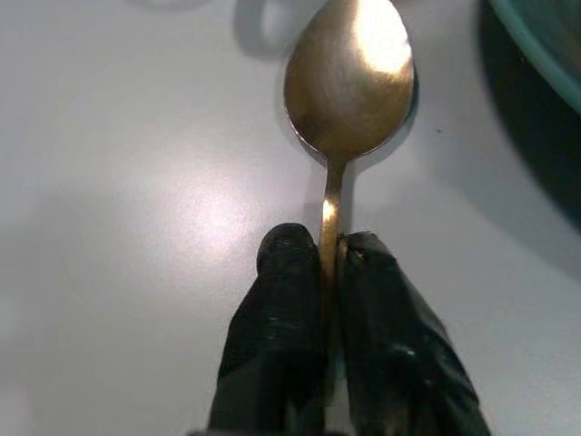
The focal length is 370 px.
At which pixel can you see a gold spoon, and how far away, in inches?
[349, 76], 4.0 inches
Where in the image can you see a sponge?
I can't answer that: there isn't a sponge in the photo.
